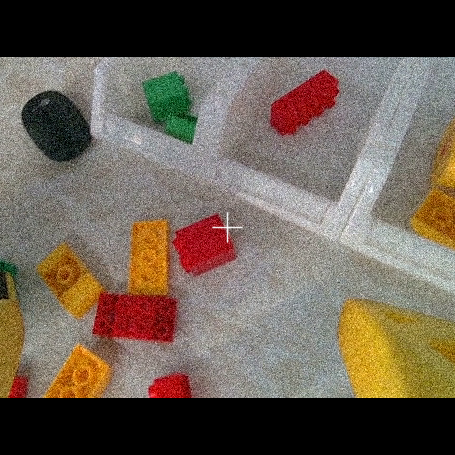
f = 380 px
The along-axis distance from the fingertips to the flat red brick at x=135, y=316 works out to 0.143 meters.
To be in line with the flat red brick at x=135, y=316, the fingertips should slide 0.033 meters to the left.
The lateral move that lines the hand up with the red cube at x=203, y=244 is 0.019 meters to the right.
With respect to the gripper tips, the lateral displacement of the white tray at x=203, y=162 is 0.020 meters to the right.
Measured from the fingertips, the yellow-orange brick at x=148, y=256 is 0.229 meters away.
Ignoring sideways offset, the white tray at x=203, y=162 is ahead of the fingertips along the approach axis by 0.217 meters.
